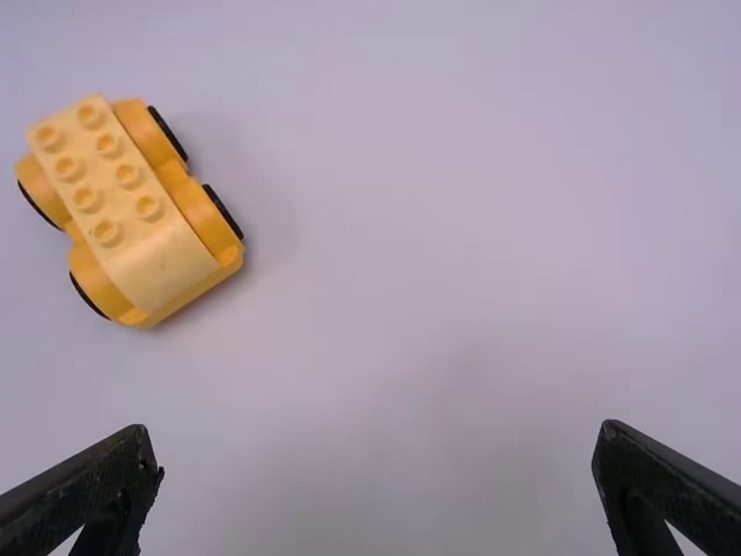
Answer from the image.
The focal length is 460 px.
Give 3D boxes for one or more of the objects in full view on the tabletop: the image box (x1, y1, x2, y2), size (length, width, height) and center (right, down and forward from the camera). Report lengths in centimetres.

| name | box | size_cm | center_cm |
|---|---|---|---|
| yellow toy car | [16, 95, 244, 328] | [8.1, 5.8, 4.5] | [-9.2, -2.5, 17.8] |

